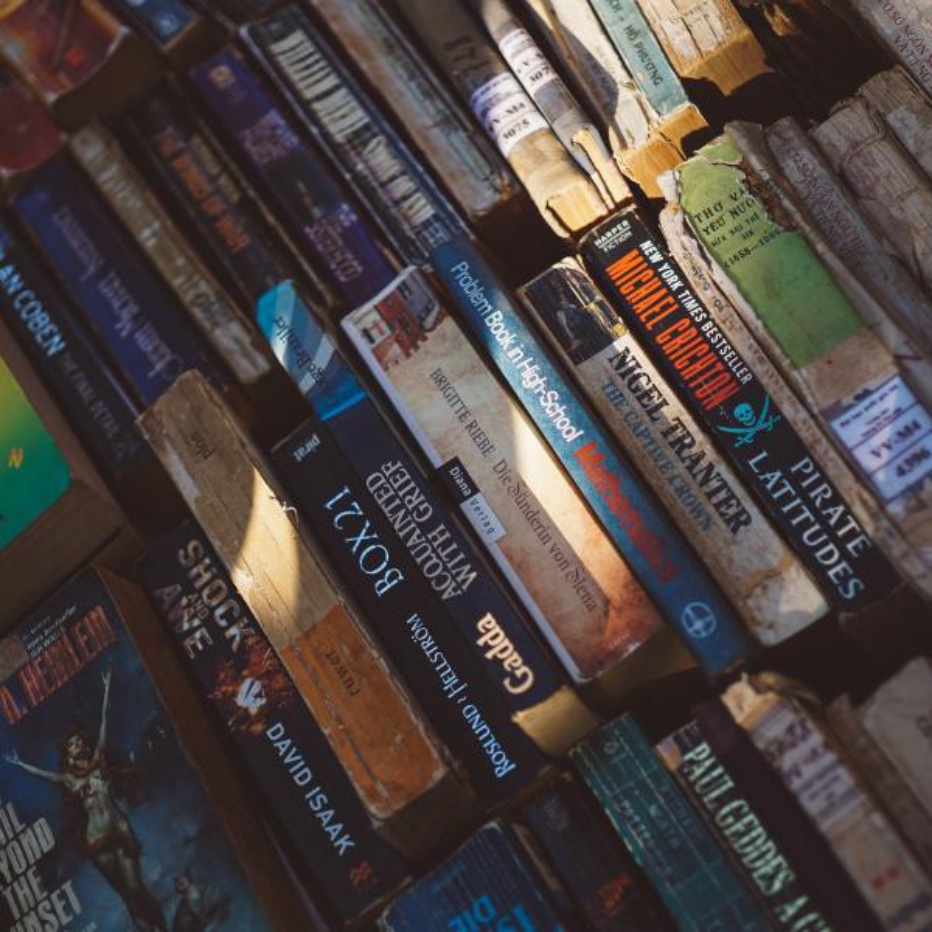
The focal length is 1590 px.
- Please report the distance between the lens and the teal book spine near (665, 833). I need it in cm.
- 60.7 centimeters
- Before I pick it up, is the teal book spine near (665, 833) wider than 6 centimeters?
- no
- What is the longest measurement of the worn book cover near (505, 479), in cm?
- 17.7 centimeters
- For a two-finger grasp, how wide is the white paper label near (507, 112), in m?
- 0.024 meters
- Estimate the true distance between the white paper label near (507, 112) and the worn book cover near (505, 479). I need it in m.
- 0.176 meters
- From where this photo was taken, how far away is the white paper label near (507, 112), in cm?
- 71.2 centimeters
